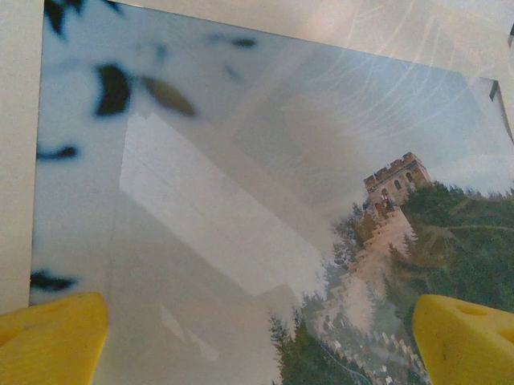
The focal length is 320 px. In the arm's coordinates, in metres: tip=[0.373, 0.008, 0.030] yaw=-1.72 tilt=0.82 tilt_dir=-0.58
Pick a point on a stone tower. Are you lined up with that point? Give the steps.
Stone tower: pixel (393, 180)
Spot straight below the gripper: (234, 304)
Offset right in the picture ≈ 0.080 m
Offset up in the picture ≈ 0.055 m
Picture right, in the arm's axes = (cos(yaw), sin(yaw)) = (cos(-1.72), sin(-1.72)) = (-0.149, -0.989)
Picture up, in the arm's axes = (-sin(yaw), cos(yaw)) = (0.989, -0.149)
Move = offset right · picture right + offset up · picture up = 0.080 · (-0.149, -0.989) + 0.055 · (0.989, -0.149) = (0.042, -0.087) m
New position = tip + move = (0.373, 0.008) + (0.042, -0.087) = (0.415, -0.079) m
Length of the move = √(0.042² + (-0.087)²) = 0.097 m
Lined up (within 0.02 m)? 0.097 ≥ 0.02, so no
